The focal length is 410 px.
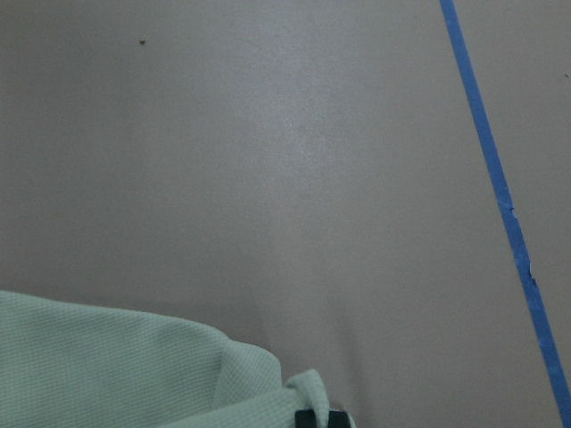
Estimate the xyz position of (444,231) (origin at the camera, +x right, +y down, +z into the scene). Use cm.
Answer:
(9.8, 1.2, 25.6)

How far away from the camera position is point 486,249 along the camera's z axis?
10.06 inches

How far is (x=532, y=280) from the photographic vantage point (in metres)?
0.25

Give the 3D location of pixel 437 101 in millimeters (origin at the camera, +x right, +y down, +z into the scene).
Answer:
(102, -75, 278)

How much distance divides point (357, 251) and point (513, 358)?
0.11m

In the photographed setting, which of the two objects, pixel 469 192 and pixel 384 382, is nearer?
pixel 384 382

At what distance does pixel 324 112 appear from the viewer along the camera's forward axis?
268 millimetres

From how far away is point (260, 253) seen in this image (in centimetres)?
23.9

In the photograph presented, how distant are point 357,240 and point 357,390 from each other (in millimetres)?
84

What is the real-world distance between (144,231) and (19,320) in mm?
77

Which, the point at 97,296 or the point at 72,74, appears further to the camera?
the point at 72,74

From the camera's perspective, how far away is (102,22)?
0.883 feet

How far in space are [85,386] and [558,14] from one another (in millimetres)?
401

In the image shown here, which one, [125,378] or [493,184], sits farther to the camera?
[493,184]

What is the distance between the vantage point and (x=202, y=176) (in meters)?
0.25

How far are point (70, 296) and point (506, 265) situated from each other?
255 mm

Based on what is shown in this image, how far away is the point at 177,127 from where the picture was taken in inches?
10.02

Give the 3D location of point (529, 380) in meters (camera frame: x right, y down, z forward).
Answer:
(0.140, 0.097, 0.238)

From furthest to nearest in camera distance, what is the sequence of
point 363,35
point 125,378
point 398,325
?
point 363,35, point 398,325, point 125,378

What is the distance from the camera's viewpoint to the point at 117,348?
21.8cm

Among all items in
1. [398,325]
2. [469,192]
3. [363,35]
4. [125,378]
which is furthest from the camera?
[363,35]

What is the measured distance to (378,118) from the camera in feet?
0.89

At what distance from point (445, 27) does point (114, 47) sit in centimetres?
22.8
